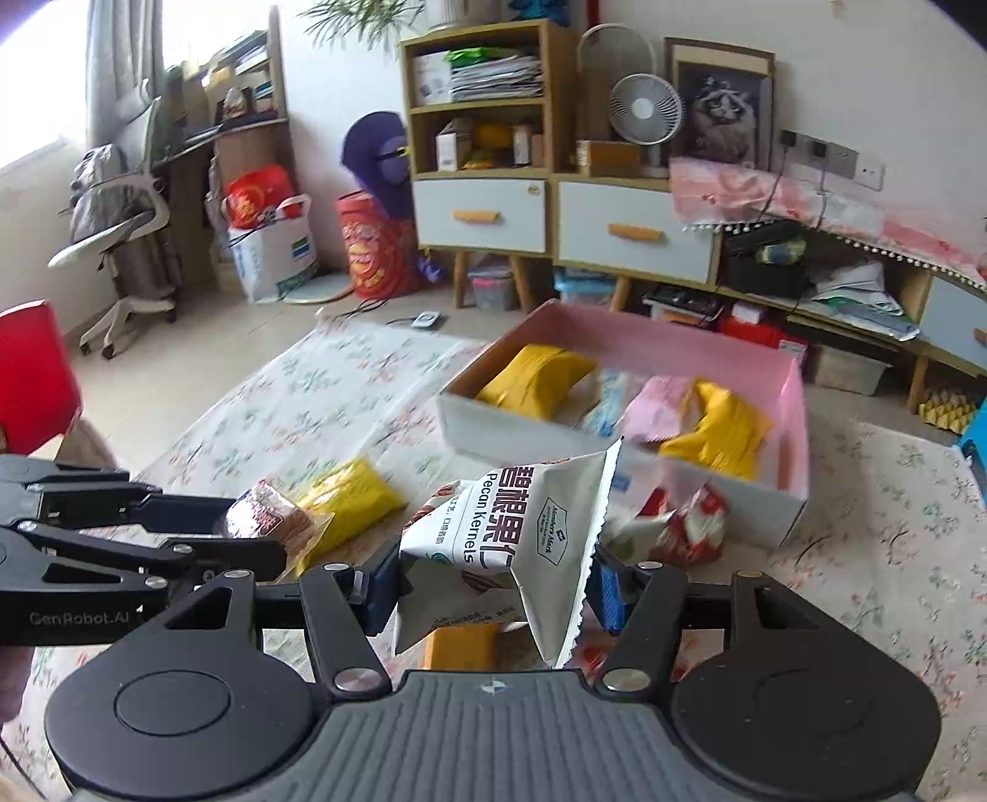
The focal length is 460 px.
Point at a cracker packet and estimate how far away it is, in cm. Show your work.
Location: (501, 546)
Edges: (402, 536), (593, 554)
Span in pixels = sqrt((593 - 402)^2 + (554 - 536)^2) = 192 px
True span ≈ 5.1 cm
Depth = focal length * true span / span in pixels = 460 * 5.1 / 192 = 12.2 cm
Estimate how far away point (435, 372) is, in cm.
42.7
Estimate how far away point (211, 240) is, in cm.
170.3
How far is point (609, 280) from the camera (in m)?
1.083
